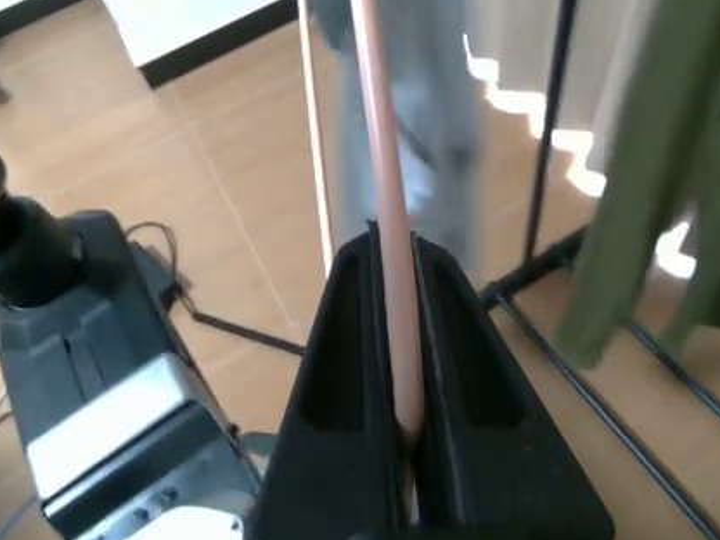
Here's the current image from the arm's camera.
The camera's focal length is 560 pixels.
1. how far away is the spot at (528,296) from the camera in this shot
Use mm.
Maybe 1114 mm.
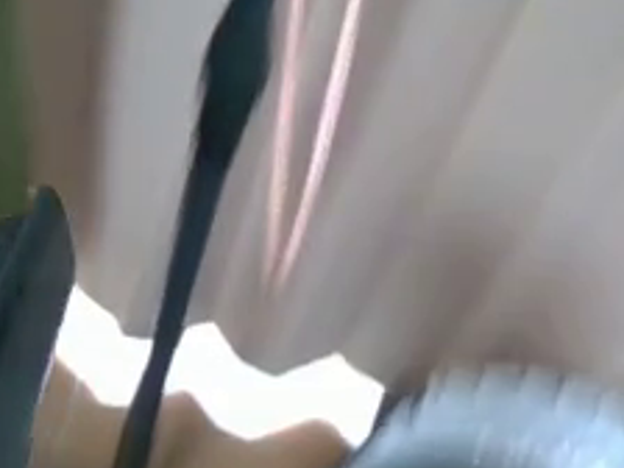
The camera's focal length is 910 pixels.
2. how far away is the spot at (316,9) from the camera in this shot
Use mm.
Maybe 781 mm.
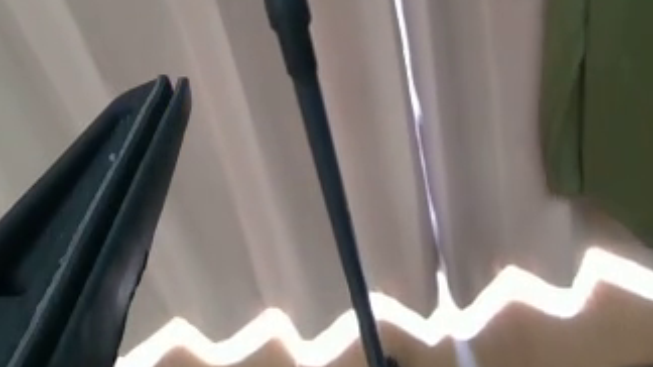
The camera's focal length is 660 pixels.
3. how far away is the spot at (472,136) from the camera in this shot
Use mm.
Maybe 976 mm.
